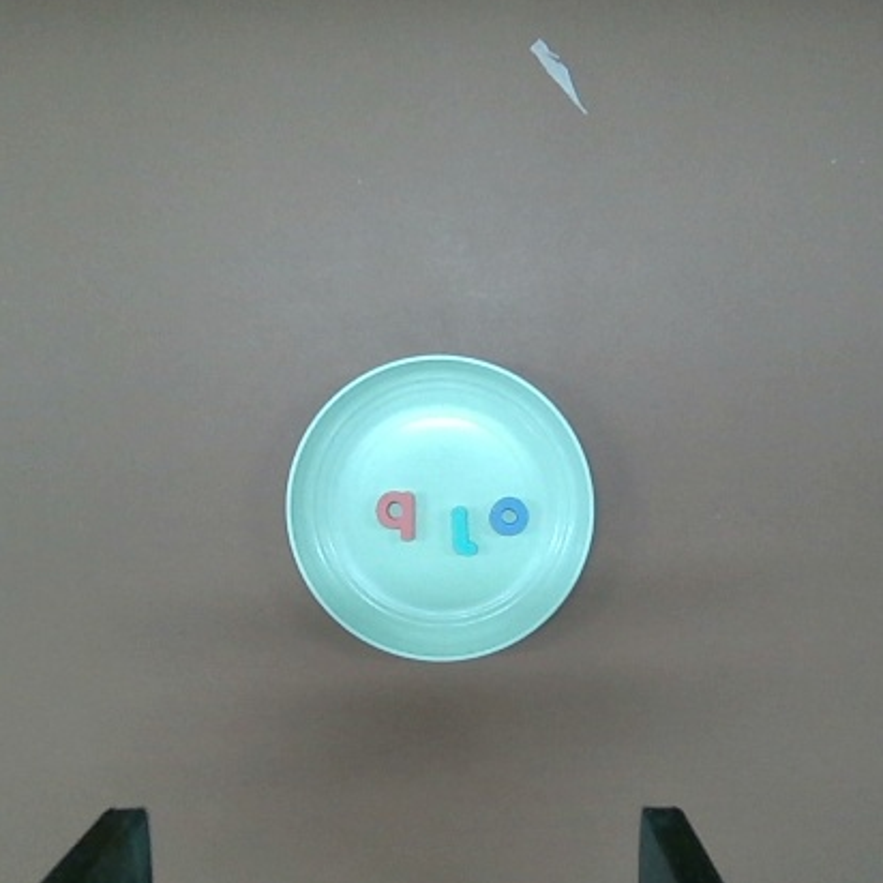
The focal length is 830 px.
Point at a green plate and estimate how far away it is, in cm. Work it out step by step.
Pixel: (440, 502)
Endpoints: (288, 507), (592, 507)
Span in the image = 592 - 288 = 304 px
Actual span: about 19.5 cm
Depth = focal length * actual span / span in the image = 830 * 19.5 / 304 = 53.2 cm
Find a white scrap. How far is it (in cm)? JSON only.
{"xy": [541, 52], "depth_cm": 52.3}
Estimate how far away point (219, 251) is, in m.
0.539
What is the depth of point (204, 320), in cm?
54.5
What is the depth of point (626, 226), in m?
0.534
